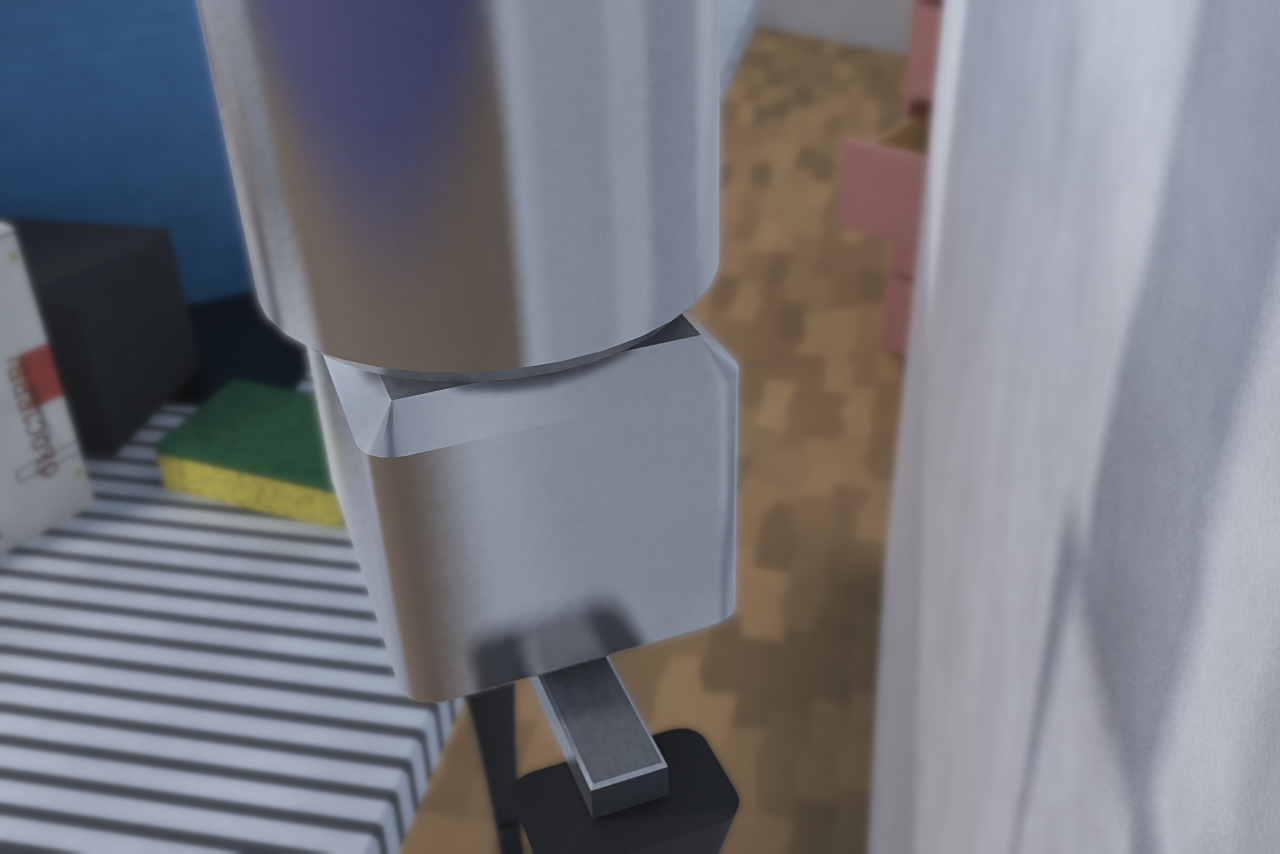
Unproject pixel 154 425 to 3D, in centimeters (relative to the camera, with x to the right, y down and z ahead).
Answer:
(-26.3, -0.1, 70.2)

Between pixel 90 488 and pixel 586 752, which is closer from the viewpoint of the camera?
pixel 586 752

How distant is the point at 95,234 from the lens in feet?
2.282

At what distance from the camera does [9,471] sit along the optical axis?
597 millimetres

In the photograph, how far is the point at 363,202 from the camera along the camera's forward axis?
5.29 inches

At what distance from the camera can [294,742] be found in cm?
50.5

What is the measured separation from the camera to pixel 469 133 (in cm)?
12.9

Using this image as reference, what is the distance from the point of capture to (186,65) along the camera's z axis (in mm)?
750

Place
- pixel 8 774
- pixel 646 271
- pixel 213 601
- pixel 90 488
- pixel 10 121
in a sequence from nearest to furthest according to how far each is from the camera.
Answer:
pixel 646 271, pixel 8 774, pixel 213 601, pixel 90 488, pixel 10 121

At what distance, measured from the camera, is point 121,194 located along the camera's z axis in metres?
0.768

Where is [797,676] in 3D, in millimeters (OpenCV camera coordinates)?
(203, 322, 1675)

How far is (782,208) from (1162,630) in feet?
9.278

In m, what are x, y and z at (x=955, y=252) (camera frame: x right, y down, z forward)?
(0.193, -0.107, 0.794)

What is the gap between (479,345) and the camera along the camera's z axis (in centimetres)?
14.2

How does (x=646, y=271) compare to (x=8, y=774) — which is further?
(x=8, y=774)

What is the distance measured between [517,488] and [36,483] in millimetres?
533

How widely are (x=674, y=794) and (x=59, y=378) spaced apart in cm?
57.6

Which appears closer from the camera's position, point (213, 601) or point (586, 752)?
point (586, 752)

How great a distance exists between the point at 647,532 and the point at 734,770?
1440 mm

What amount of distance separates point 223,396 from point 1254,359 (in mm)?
594

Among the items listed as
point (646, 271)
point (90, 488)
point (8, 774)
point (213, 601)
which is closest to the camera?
point (646, 271)

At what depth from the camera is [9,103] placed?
71.7 cm

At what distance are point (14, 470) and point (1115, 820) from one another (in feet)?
1.763
